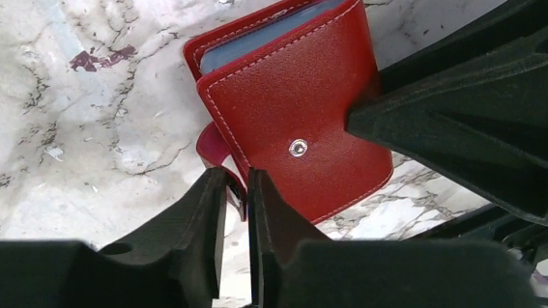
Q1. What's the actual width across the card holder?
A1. 73 millimetres

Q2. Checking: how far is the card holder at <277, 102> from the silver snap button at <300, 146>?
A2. 27 millimetres

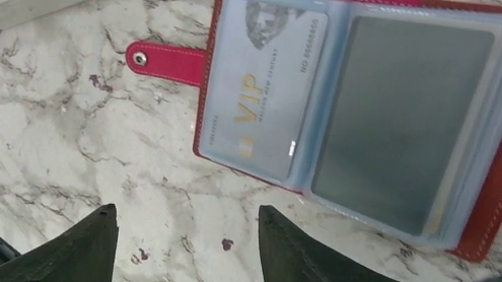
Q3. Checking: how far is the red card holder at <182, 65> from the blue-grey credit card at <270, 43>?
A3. 63 millimetres

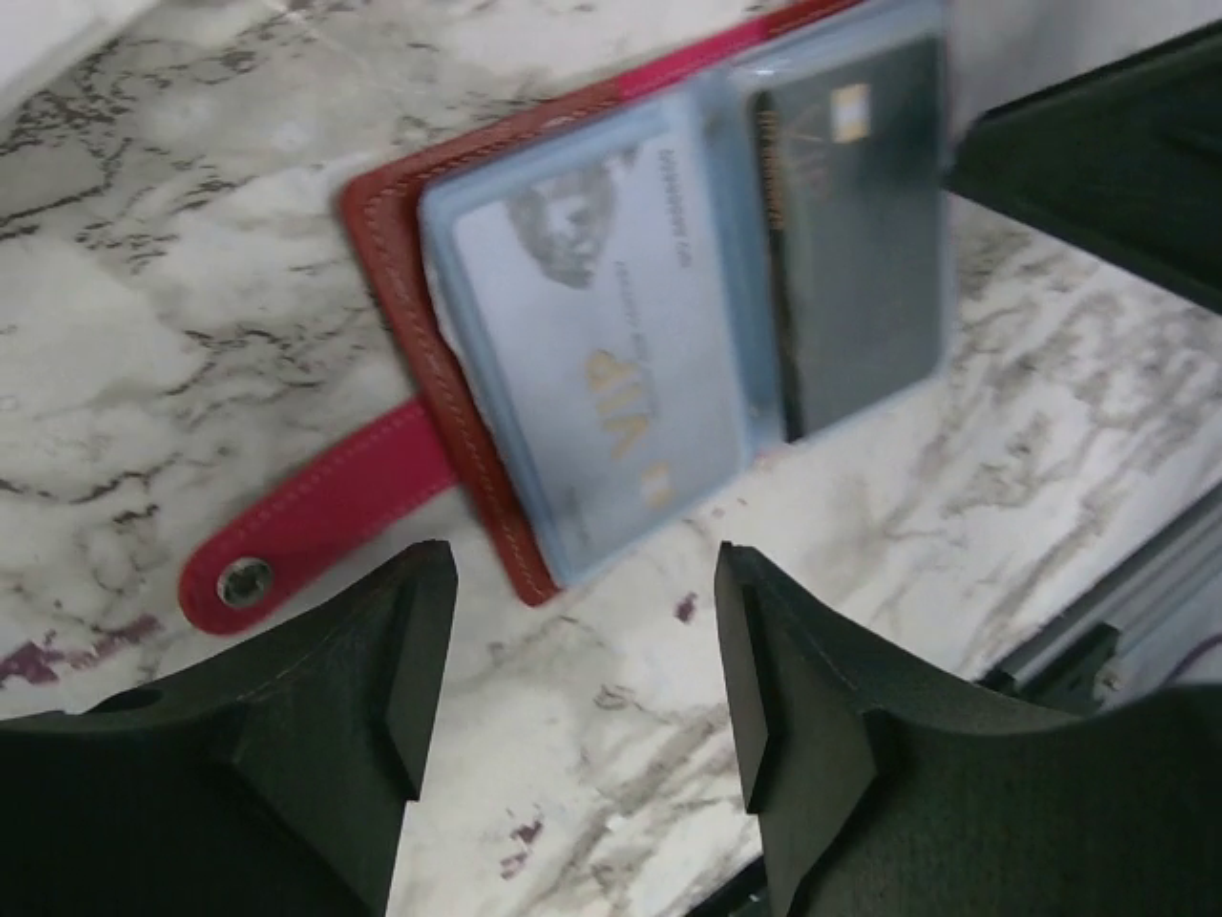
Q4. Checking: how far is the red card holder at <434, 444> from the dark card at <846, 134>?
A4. 113 millimetres

